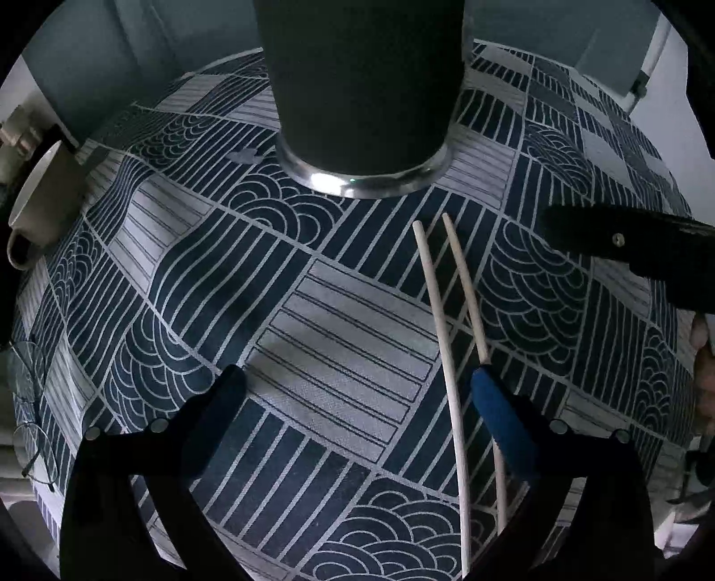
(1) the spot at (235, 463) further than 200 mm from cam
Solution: No
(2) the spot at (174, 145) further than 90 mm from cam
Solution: Yes
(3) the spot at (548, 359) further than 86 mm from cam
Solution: Yes
